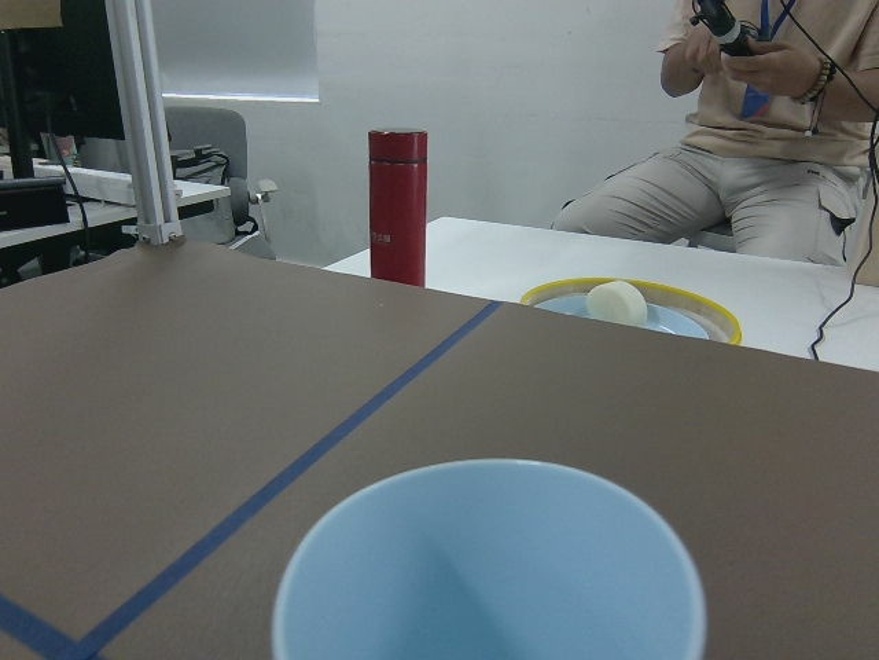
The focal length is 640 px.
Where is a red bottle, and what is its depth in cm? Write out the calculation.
Pixel: (398, 150)
Endpoints: (370, 207), (425, 207)
Span in pixels = 425 − 370 = 55 px
Real span ≈ 6.0 cm
Distance = focal length × real span ÷ span in pixels = 640 × 6.0 ÷ 55 = 69.8 cm
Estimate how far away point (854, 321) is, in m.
0.816
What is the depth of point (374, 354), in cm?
45.6
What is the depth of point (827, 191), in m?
1.211
